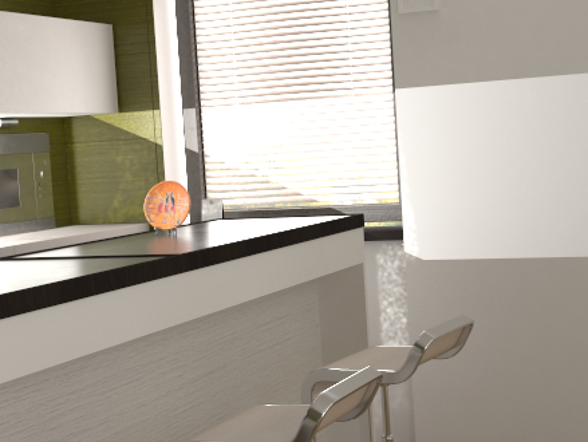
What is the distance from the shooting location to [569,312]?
4971 millimetres

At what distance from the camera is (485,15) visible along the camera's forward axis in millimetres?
5007

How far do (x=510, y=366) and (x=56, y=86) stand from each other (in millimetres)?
2381

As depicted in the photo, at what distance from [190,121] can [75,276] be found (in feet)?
9.74

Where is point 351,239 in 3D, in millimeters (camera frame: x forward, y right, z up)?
(4646, 227, -71)

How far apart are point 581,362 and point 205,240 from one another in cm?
190

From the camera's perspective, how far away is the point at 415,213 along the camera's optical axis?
5.21 metres

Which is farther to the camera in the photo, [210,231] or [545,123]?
[545,123]

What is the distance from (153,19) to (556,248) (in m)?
2.25

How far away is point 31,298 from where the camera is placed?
2782mm

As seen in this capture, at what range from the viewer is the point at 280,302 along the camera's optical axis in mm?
4516

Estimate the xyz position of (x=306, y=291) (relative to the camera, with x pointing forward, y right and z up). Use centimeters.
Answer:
(474, 5, -28)

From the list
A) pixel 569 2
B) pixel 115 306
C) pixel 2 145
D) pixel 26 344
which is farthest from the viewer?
pixel 2 145

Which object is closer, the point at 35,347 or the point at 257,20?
the point at 35,347

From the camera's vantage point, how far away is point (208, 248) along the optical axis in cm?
357

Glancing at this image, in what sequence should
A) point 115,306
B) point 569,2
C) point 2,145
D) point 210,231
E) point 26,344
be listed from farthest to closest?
point 2,145, point 569,2, point 210,231, point 115,306, point 26,344

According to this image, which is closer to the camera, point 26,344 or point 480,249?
point 26,344

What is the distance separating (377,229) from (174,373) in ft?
6.03

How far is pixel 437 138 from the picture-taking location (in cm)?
514

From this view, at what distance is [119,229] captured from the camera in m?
5.63

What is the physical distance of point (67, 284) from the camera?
2912mm

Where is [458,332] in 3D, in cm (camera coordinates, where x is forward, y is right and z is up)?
(378, 53, -36)

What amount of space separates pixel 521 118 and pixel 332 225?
3.51 feet
